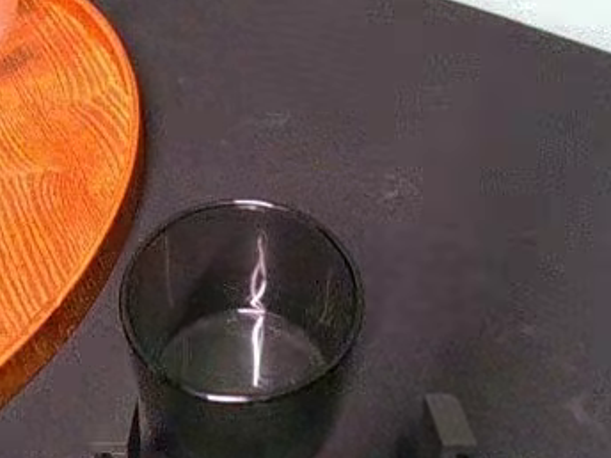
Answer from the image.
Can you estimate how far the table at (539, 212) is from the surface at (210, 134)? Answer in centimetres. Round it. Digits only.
14
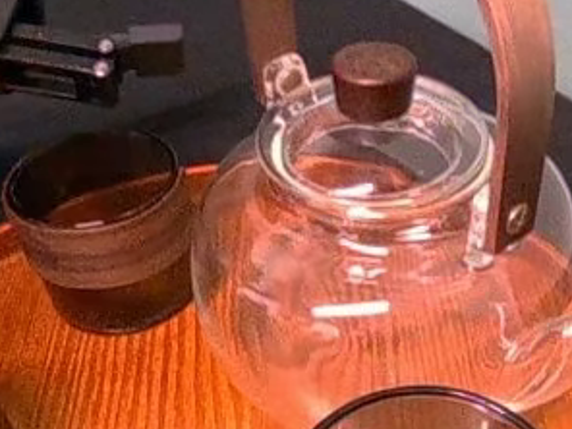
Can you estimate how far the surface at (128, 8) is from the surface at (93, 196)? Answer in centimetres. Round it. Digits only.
30
